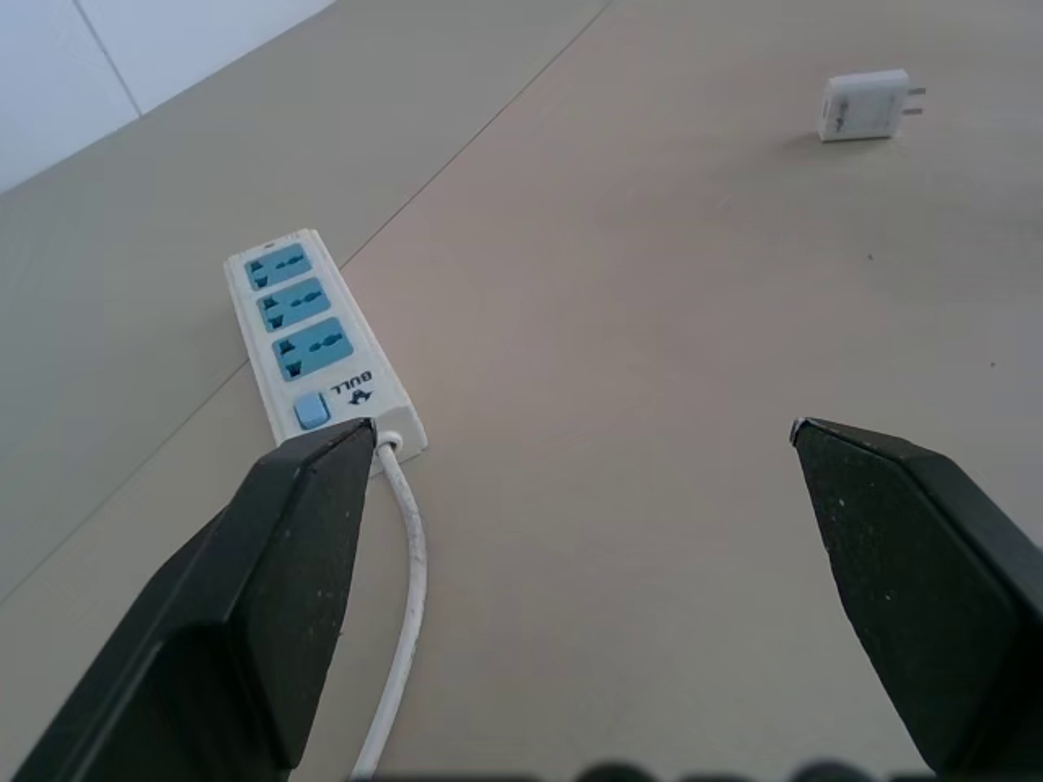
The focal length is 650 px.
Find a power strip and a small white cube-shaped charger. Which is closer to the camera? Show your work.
Power strip: pixel (323, 373), depth ≈ 26.6 cm
Small white cube-shaped charger: pixel (864, 105), depth ≈ 38.4 cm
Depths: 26.6 < 38.4
Closer to the camera: power strip
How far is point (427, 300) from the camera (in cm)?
35.4
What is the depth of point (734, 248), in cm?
34.2
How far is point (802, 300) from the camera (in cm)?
30.8
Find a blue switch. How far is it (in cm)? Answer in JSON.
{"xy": [310, 406], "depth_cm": 25.1}
